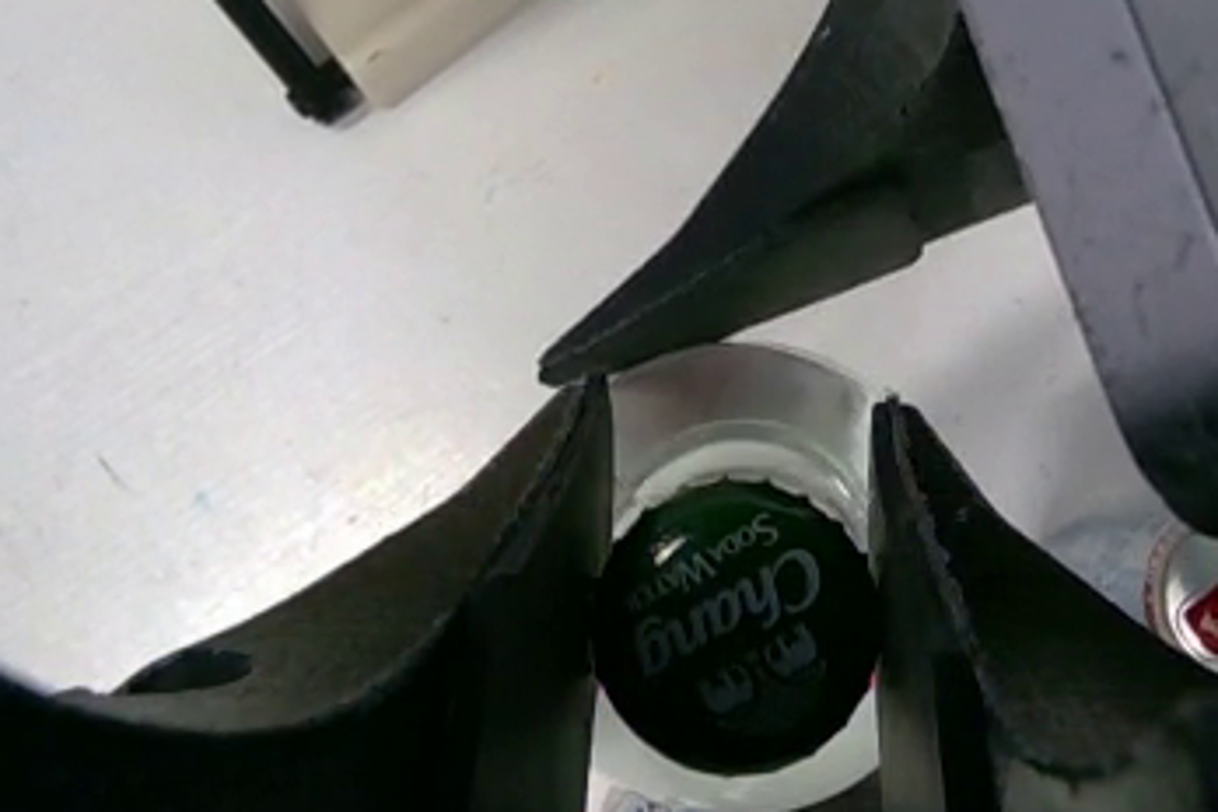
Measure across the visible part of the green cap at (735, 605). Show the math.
Physical size ≈ 2.6 cm
Opposite edges: (735, 481), (735, 771)
Size in the image = 771 - 481 = 290 px
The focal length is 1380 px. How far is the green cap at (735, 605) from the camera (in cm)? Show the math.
Depth = focal length * physical size / size in the image = 1380 * 2.6 / 290 = 12.4 cm
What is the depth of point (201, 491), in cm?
48.1
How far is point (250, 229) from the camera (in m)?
0.501
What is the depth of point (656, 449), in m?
0.161
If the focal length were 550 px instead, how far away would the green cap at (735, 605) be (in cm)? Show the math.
Depth = focal length * physical size / size in the image = 550 * 2.6 / 290 = 4.9 cm
